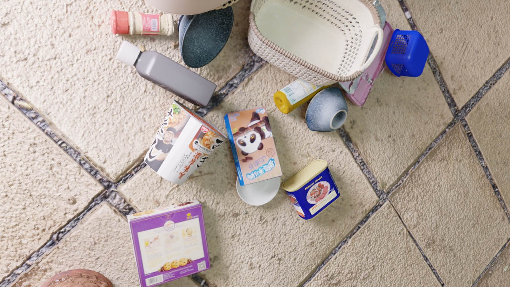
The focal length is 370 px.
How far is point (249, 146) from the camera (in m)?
0.744
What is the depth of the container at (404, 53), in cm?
87.3
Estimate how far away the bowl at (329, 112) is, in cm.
81.4
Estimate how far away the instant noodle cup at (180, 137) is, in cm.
68.5
